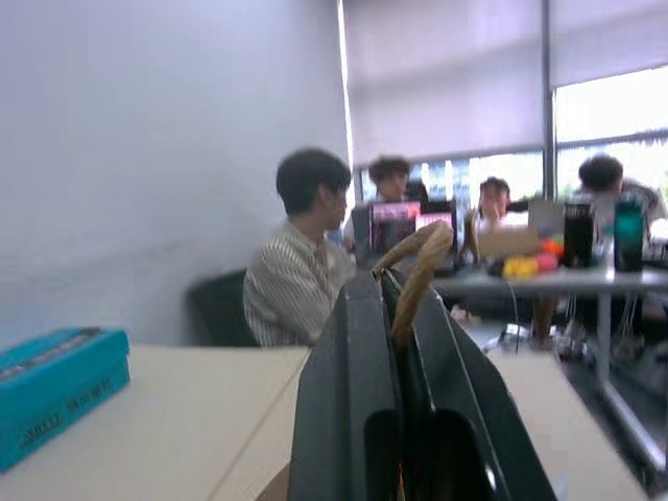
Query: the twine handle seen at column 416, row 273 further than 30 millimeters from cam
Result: Yes
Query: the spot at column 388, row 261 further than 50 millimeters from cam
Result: Yes
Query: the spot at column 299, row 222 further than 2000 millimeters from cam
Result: No
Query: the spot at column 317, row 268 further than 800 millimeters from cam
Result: Yes
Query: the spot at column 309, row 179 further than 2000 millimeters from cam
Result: No
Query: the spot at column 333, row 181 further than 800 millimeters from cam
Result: Yes
